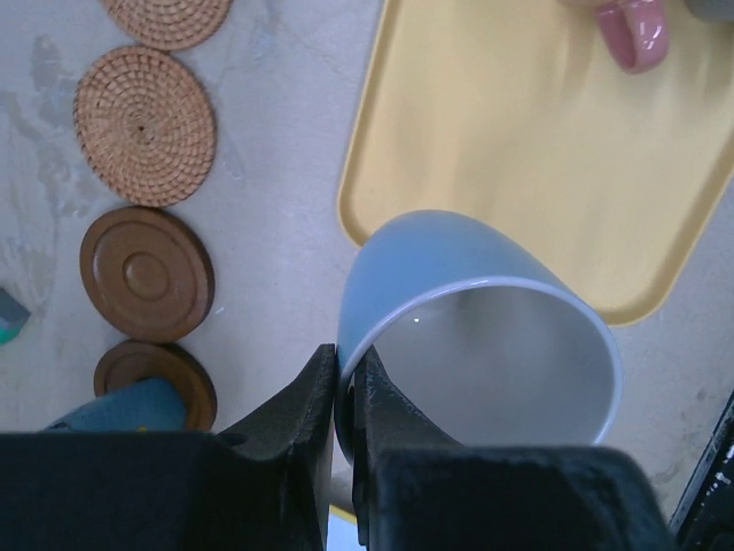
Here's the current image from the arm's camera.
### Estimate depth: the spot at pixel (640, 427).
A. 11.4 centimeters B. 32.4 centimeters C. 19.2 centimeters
B

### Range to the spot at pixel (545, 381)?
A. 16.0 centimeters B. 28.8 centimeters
A

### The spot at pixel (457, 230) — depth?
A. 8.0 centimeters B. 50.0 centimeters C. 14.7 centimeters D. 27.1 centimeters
C

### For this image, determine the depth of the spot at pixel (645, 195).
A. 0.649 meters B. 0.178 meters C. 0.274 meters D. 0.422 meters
C

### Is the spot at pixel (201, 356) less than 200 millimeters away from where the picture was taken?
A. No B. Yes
A

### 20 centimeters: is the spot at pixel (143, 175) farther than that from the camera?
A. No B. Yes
B

